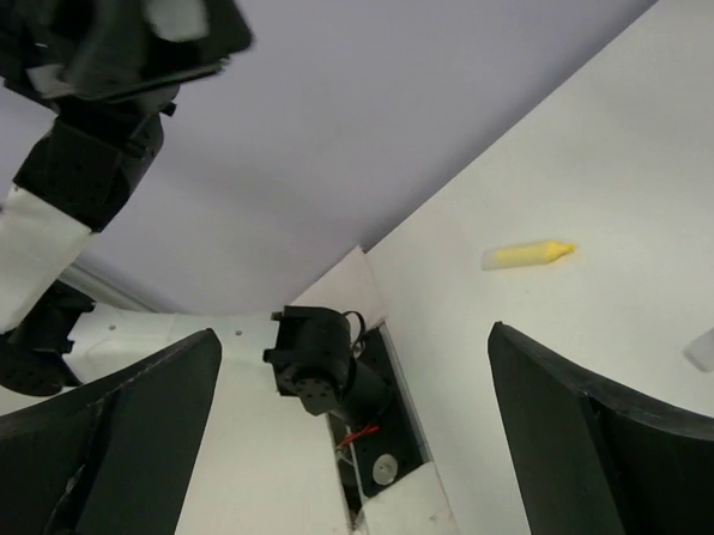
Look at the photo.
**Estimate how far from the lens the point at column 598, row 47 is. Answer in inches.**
24.8 in.

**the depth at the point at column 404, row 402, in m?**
0.496 m.

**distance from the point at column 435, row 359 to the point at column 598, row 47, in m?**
0.482 m.

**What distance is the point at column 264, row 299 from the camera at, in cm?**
78.7 cm.

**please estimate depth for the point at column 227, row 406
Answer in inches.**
29.3 in.

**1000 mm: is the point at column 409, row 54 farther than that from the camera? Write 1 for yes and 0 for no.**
0

